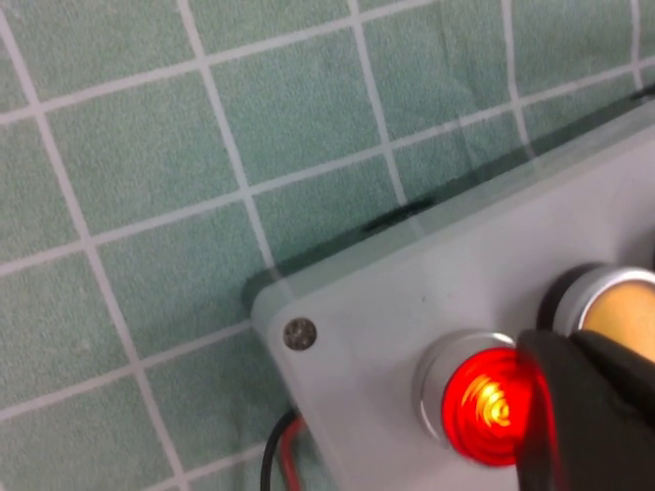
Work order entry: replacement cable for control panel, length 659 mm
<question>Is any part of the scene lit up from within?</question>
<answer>Yes</answer>
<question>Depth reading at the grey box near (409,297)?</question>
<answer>about 12.5 cm</answer>
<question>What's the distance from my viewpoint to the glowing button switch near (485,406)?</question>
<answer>about 11.5 cm</answer>
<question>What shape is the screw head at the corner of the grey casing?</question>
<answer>Round, like a disc</answer>
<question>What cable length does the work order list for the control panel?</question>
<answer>The work order lists a cable length of 659 mm.</answer>
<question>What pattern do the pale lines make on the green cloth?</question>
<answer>Grid</answer>
